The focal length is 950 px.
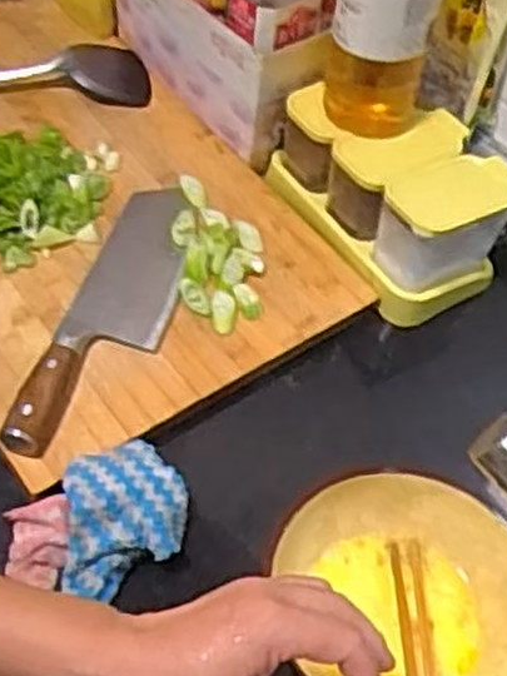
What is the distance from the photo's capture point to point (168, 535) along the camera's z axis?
65.3 cm

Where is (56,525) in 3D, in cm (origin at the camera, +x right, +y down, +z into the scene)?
(-13.9, 13.2, 66.6)

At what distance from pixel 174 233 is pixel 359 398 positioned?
25.7cm

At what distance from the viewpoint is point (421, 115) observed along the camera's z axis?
80.8 centimetres

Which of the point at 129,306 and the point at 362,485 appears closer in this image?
the point at 362,485

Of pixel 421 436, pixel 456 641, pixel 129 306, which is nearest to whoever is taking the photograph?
pixel 456 641

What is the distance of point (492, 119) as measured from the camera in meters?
0.840

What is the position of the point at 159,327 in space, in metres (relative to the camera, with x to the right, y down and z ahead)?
(-0.074, -0.009, 0.750)

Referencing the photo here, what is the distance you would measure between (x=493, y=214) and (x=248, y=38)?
0.253m

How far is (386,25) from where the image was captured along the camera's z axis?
2.377ft

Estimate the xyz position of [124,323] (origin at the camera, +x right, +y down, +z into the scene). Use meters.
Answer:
(-0.101, -0.011, 0.742)

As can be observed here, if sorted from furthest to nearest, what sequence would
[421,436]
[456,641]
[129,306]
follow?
[421,436], [129,306], [456,641]

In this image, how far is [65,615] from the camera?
446 millimetres

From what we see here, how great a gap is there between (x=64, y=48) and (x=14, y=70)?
63 mm

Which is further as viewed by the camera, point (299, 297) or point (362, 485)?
point (299, 297)

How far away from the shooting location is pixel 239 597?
1.496 ft

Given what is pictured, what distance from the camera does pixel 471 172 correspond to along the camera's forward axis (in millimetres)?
779

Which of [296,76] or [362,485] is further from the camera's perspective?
[296,76]

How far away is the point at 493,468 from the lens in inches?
17.37

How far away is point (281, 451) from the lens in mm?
931

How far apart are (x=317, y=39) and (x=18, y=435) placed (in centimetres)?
40.9

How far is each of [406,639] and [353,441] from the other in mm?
313

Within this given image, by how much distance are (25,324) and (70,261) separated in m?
0.071
